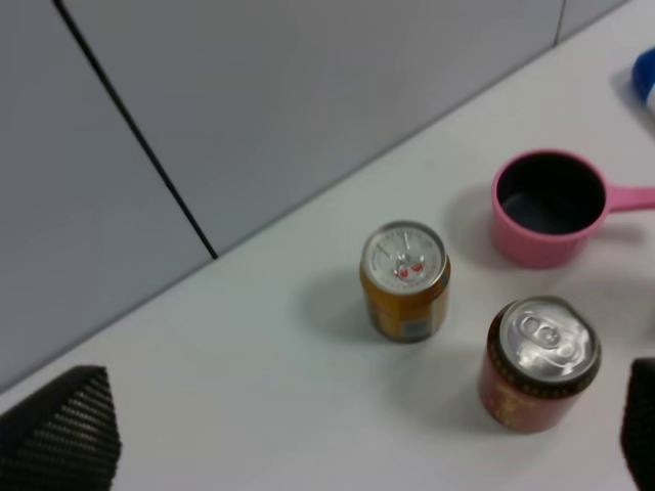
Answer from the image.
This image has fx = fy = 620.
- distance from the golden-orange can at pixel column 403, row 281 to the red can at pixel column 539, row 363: 9.6 cm
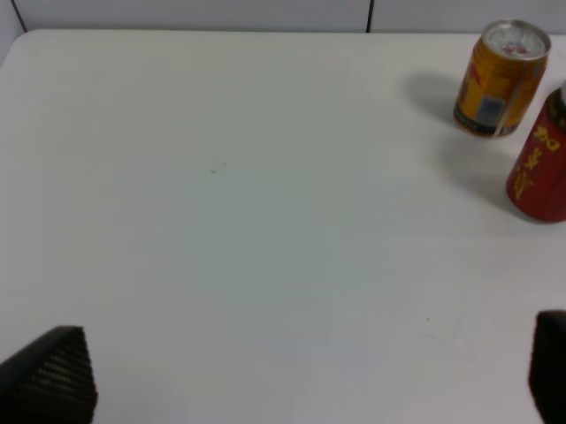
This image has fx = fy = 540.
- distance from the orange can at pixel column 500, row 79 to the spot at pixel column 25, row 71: 45.1 cm
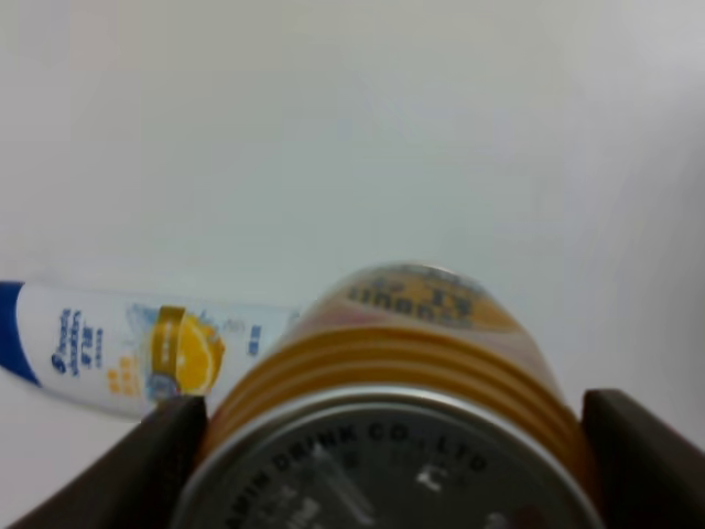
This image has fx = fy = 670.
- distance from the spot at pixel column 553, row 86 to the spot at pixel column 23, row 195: 27.2 cm
